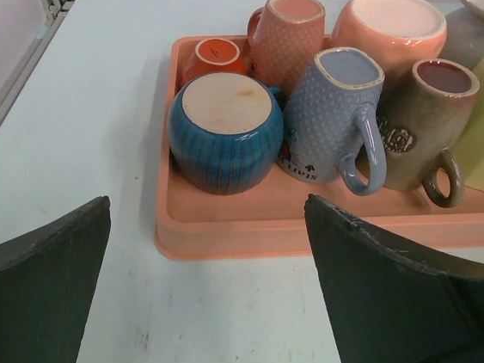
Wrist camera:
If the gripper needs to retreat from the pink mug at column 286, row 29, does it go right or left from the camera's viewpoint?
left
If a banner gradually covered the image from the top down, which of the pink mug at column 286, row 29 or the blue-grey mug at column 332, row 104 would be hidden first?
the pink mug
